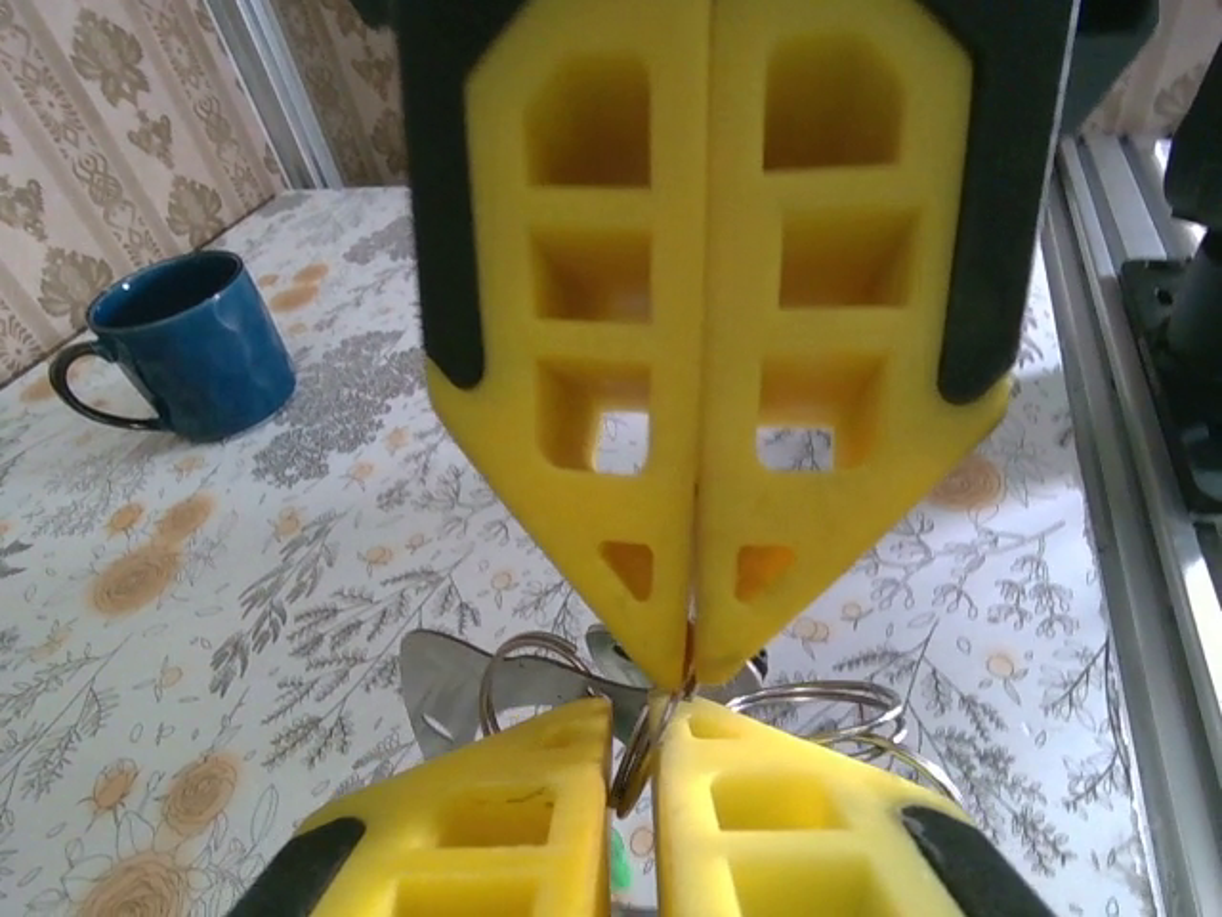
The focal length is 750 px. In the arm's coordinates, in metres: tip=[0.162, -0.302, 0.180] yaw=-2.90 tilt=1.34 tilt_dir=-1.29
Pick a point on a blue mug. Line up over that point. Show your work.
Blue mug: pixel (184, 325)
Where the gripper would land: (631, 731)
Gap right in the image ~ -0.249 m
Gap up in the image ~ 0.301 m
Image right, in the arm's axes = (cos(yaw), sin(yaw)) = (cos(-2.90), sin(-2.90)) = (-0.971, -0.239)
Image up, in the arm's axes = (-sin(yaw), cos(yaw)) = (0.239, -0.971)
Move = gap right * image right + gap up * image up = -0.249 * (-0.971, -0.239) + 0.301 * (0.239, -0.971) = (0.314, -0.233) m
Goal = tip + move = (0.162, -0.302) + (0.314, -0.233) = (0.476, -0.535) m
Length of the move = sqrt(0.314**2 + (-0.233)**2) = 0.391 m
Lined up before the move (within 0.02 m)? 0.391 >= 0.02, so no
